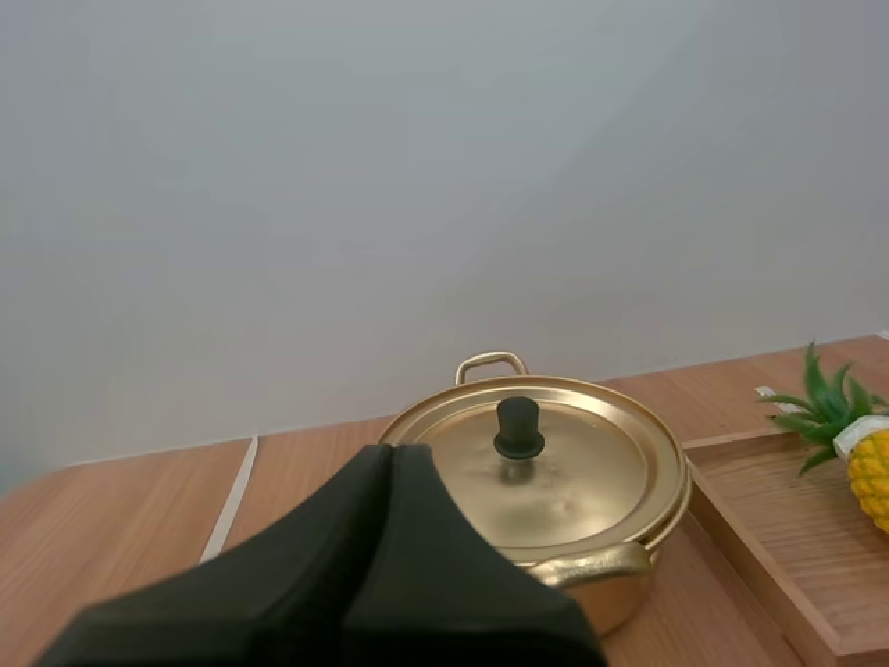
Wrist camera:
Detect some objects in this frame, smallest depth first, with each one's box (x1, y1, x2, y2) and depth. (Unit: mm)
gold metal pot: [381, 352, 692, 634]; 251 mm
wooden tray: [686, 432, 889, 667]; 296 mm
yellow toy pineapple: [761, 343, 889, 534]; 324 mm

